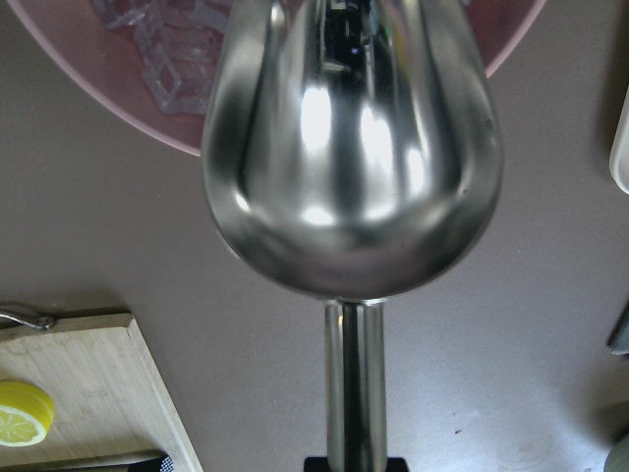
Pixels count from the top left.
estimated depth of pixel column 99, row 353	0.359 m
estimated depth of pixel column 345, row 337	0.112 m
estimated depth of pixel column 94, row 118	0.274 m
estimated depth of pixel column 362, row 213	0.114 m
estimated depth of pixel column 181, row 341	0.379 m
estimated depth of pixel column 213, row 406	0.428 m
